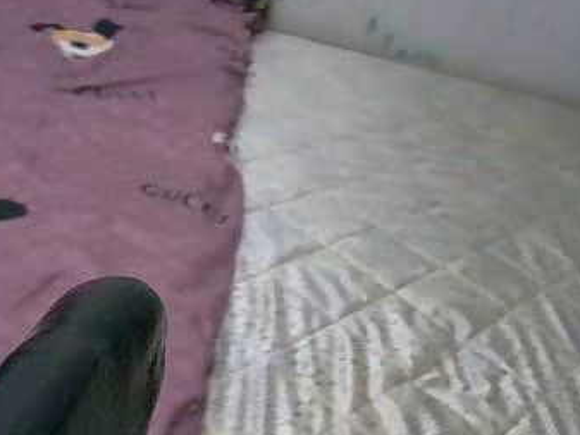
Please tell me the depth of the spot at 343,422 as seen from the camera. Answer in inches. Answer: Approximately 22.8 in
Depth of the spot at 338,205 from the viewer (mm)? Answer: Approximately 891 mm
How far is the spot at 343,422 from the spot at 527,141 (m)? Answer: Approximately 0.826 m
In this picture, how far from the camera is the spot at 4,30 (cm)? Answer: Approximately 102.8 cm
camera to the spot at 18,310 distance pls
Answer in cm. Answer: Approximately 58.5 cm
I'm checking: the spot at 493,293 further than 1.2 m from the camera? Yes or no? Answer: No
